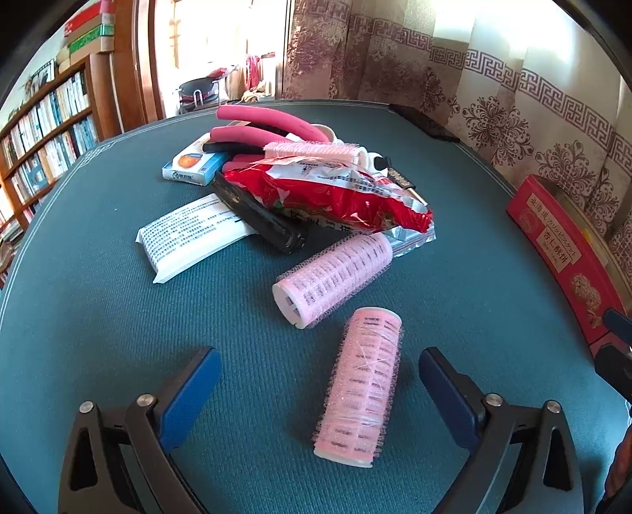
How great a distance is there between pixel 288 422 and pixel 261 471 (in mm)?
29

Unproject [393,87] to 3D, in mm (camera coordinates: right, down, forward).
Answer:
(174, -454, 428)

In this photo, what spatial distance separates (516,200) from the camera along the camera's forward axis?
0.688 feet

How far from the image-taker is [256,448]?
9.0 centimetres

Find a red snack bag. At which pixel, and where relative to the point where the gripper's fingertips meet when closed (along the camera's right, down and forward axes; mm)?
[335, 193], offset (8, -77, -14)

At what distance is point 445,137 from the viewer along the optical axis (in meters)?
0.343

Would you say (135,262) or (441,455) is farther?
(135,262)

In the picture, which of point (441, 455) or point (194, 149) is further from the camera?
point (194, 149)

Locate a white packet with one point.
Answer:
[189,237]

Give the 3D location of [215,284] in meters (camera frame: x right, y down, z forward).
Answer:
(-0.065, 0.004, 0.140)

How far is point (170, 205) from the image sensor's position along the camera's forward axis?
7.11 inches

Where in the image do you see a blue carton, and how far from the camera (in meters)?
[194,166], 0.190 meters

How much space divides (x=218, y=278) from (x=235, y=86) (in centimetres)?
446.5

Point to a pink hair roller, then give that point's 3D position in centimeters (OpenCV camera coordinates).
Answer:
(363, 383), at (1.7, 4.2, 9.0)

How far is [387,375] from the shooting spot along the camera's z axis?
93mm

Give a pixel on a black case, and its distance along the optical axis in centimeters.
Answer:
(261,214), 14.6 centimeters

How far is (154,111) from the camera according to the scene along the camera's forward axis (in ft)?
2.959

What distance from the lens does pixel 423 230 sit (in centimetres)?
11.6

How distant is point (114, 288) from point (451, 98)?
2.267ft

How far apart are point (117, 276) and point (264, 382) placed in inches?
5.40

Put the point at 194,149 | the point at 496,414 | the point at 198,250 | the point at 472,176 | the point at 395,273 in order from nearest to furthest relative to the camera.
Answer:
the point at 496,414 → the point at 198,250 → the point at 395,273 → the point at 194,149 → the point at 472,176

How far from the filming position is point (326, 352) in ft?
0.403
